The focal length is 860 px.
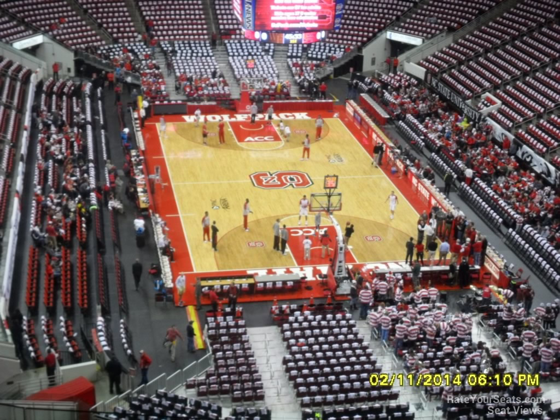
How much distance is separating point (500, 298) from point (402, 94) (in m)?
22.7

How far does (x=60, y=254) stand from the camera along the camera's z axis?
3044 cm

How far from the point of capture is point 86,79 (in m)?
52.7

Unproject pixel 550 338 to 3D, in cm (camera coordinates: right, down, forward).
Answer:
(829, 393, 2650)

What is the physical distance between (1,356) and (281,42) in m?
23.0

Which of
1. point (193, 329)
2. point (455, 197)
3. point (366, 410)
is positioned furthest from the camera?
point (455, 197)

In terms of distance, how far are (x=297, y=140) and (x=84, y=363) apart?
952 inches

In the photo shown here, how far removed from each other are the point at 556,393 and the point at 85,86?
1337 inches

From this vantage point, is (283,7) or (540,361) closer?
(540,361)

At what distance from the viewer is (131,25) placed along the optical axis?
57812 mm

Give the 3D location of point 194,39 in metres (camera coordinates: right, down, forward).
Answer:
(-5.76, -11.47, 58.22)

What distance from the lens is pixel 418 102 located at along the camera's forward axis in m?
48.7

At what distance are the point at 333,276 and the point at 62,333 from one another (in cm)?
970

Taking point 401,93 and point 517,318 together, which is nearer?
point 517,318

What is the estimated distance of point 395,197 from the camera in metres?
36.4

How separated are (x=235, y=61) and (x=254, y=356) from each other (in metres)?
32.8

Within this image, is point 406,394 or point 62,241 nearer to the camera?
point 406,394

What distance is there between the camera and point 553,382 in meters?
25.6

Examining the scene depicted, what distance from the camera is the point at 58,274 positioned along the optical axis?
29062mm

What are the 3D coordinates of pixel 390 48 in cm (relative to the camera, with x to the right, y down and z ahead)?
(741, -1081, 5784)

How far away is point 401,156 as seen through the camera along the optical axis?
41.9m

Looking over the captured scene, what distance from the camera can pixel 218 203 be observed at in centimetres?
3781

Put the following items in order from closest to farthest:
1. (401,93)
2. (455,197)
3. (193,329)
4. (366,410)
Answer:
(366,410) → (193,329) → (455,197) → (401,93)
